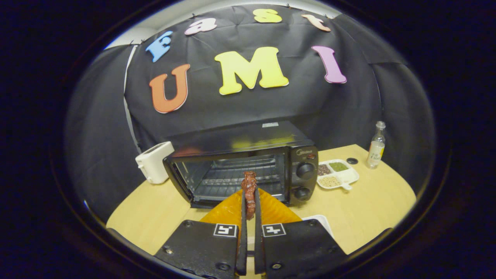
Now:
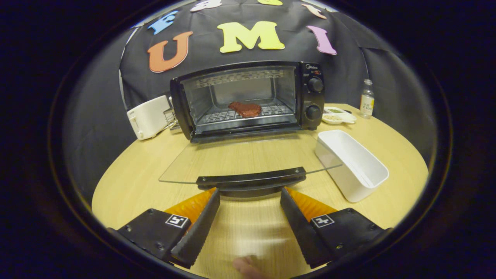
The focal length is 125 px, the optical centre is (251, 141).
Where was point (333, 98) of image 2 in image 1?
[341, 139]
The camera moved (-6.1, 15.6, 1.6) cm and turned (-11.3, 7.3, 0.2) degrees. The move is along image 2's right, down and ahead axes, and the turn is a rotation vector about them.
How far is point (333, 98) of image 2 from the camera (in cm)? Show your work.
In image 1: (341, 139)
Lens distortion: too large to triangulate
Estimated depth ≈ 61.8 cm
